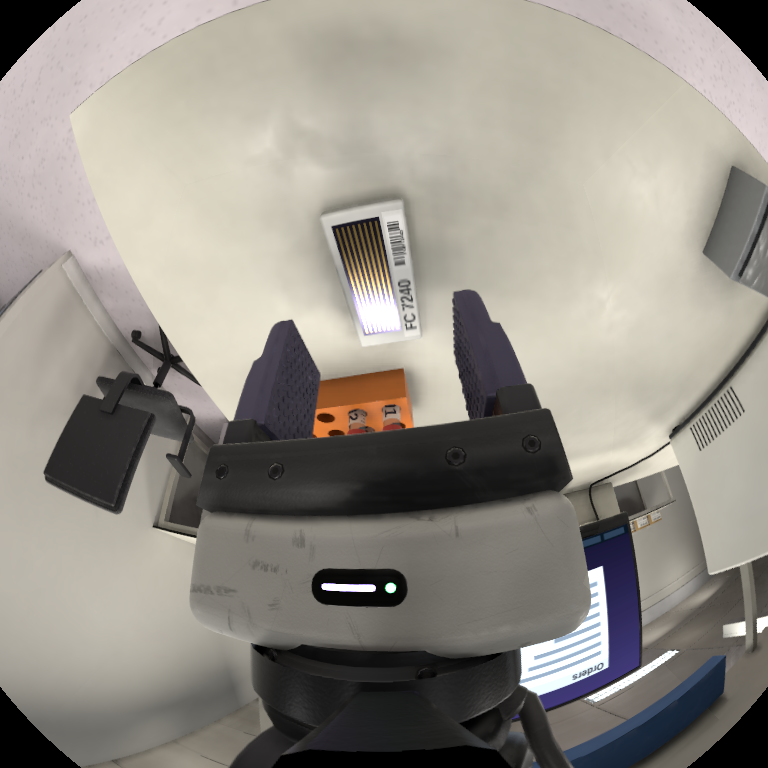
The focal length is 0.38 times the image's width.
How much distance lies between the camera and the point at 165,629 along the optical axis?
107.8 cm

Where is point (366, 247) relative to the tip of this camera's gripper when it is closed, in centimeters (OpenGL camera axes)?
(-0.7, 4.9, -1.0)

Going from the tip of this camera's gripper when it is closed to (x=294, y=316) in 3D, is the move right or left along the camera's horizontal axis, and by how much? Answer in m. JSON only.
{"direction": "left", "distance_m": 0.056}

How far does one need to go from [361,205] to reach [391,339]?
90 mm

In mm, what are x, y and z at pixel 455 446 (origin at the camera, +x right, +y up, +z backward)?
(16, -14, -63)

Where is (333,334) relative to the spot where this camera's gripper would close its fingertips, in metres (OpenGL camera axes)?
(-0.032, 0.013, -0.067)

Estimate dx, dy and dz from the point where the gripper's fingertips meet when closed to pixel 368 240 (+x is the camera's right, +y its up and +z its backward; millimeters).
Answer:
(-5, 51, -7)

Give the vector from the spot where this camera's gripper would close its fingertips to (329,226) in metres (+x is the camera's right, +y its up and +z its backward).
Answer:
(-0.025, 0.057, 0.000)

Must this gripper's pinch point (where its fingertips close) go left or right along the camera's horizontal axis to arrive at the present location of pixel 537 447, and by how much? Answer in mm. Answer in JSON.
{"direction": "right", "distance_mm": 37}

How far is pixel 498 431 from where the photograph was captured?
0.208 ft

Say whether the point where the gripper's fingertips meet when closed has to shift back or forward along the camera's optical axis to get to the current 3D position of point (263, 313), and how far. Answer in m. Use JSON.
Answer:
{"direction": "forward", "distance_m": 0.050}

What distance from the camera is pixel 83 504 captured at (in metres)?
0.840

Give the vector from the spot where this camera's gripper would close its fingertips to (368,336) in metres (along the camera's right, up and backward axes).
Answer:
(-0.008, 0.010, -0.059)

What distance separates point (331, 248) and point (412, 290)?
0.169 feet

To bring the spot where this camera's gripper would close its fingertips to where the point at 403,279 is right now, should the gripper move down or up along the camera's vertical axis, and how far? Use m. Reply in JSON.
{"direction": "up", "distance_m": 0.037}

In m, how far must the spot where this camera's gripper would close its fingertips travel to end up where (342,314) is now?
0.064

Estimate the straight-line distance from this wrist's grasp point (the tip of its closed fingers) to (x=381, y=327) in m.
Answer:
0.055

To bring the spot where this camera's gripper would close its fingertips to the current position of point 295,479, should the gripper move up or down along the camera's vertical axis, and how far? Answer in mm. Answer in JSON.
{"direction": "down", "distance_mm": 44}

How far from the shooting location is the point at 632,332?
19.3 cm

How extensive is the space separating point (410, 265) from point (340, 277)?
3.9 centimetres
